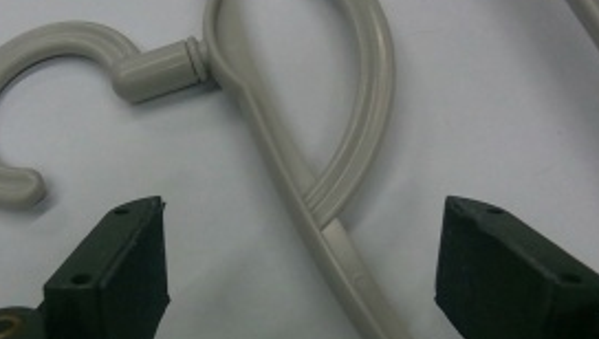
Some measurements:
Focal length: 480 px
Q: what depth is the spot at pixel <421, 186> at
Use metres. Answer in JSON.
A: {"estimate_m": 0.133}
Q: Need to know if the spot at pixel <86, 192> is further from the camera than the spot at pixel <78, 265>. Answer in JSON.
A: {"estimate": true}
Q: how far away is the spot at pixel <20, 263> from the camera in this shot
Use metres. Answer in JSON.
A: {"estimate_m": 0.123}
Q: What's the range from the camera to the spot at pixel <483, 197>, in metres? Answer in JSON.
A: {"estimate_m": 0.132}
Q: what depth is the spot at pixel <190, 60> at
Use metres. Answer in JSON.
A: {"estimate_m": 0.143}
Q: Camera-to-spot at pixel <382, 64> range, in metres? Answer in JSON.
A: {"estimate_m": 0.144}
